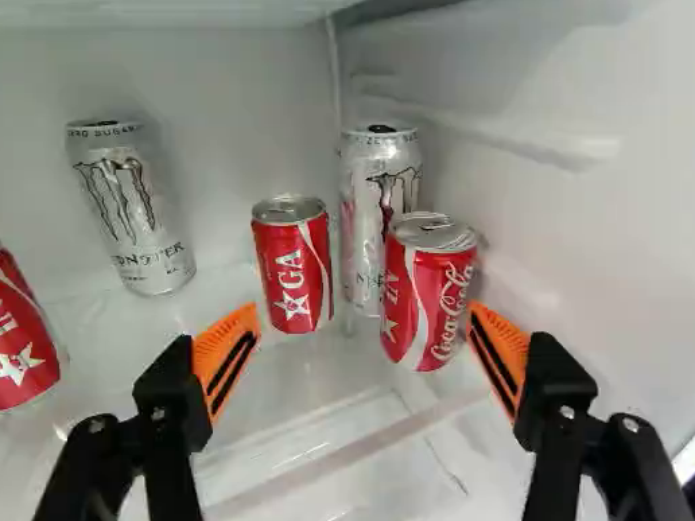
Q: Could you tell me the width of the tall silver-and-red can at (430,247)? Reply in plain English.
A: Close to 5.3cm.
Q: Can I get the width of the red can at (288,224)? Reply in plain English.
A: Best guess: 5.2cm.
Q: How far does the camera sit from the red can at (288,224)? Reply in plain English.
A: About 21.9cm from the camera.
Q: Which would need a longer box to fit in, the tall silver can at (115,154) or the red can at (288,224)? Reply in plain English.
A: Larger one: the tall silver can.
